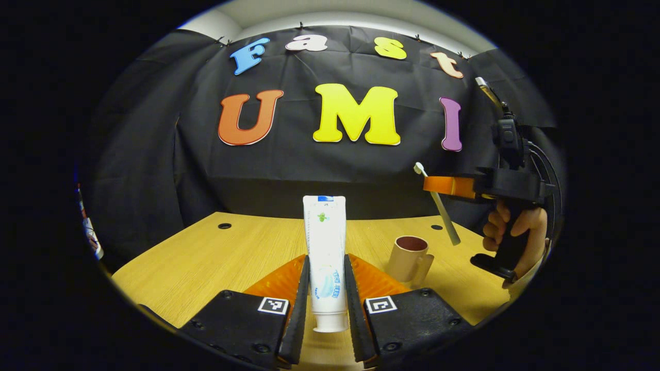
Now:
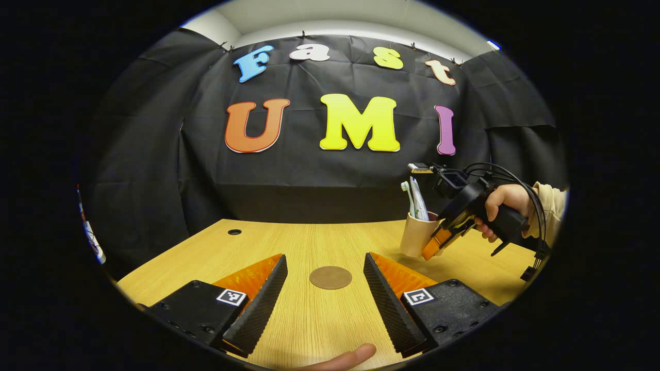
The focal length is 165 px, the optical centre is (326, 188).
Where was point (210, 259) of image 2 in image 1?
[197, 253]
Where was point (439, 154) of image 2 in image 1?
[443, 150]
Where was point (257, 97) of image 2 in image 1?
[251, 89]
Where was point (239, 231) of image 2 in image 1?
[229, 225]
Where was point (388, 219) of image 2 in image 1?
[384, 217]
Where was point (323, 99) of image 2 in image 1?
[317, 89]
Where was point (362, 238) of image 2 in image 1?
[353, 237]
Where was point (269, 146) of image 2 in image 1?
[261, 138]
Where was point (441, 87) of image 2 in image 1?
[447, 80]
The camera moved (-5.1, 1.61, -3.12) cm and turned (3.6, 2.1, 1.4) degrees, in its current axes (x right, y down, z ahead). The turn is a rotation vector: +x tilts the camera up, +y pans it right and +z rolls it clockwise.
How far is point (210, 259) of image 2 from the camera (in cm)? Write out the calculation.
Match in image 1: (197, 253)
Lens distortion: too large to triangulate
Depth: about 31.8 cm
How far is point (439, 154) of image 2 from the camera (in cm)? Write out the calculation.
Match in image 1: (443, 150)
Lens distortion: too large to triangulate
Depth: about 67.3 cm
